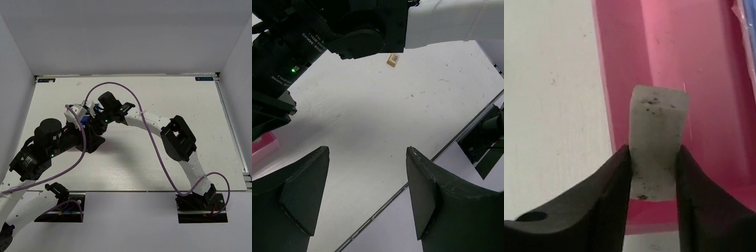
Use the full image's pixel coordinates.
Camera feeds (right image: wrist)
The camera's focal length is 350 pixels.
The depth of the small white block at (657,129) is 13.3 centimetres.
The distance from the camera to pixel (604,144) minus the distance to the pink tray at (599,30) comes out to 7.6 centimetres.
The Euclidean distance from pixel (647,192) to pixel (678,77) measures 10.4 centimetres.
The distance between the lens and pixel (534,52) is 28.2 centimetres.
Pixel (669,150) sits 13.8 centimetres from the camera.
Of pixel (678,77) and pixel (652,194), the shallower in depth is pixel (652,194).
